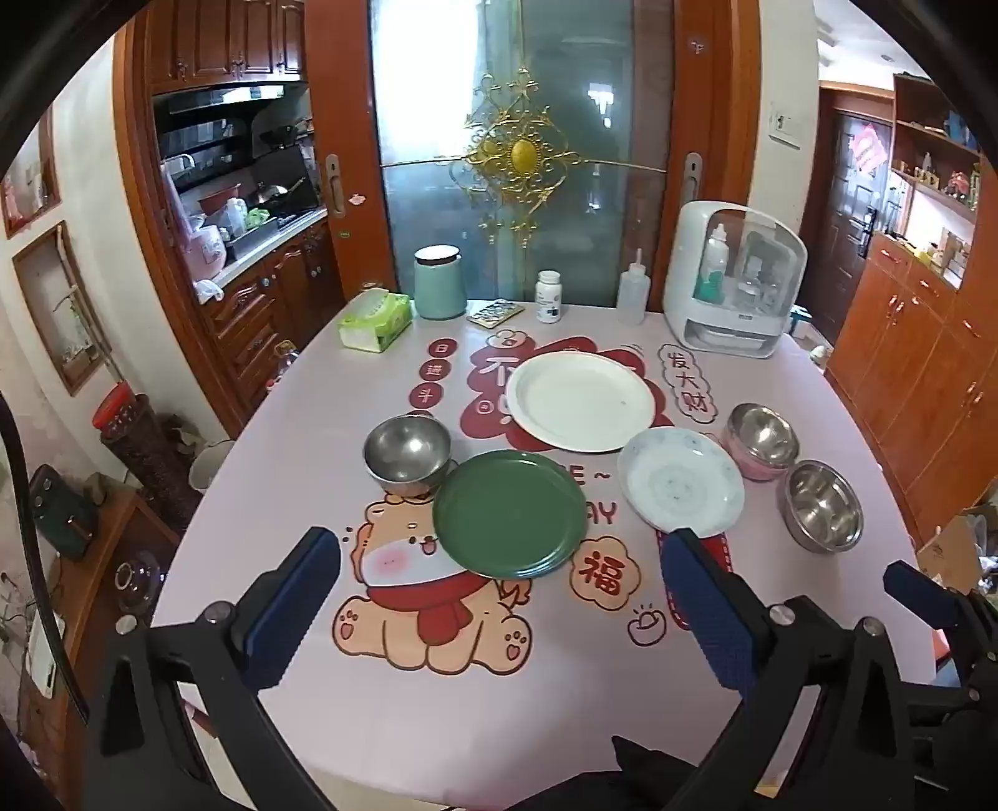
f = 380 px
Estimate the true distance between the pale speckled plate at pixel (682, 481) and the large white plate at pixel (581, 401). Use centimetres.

20.1 cm.

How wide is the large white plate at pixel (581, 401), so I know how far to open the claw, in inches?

9.0 in.

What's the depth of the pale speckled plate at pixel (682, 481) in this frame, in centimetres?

45.7 cm.

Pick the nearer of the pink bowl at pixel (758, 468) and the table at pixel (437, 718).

The table.

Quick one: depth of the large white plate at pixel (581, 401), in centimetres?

58.3 cm.

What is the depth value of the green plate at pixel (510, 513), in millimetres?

436 mm.

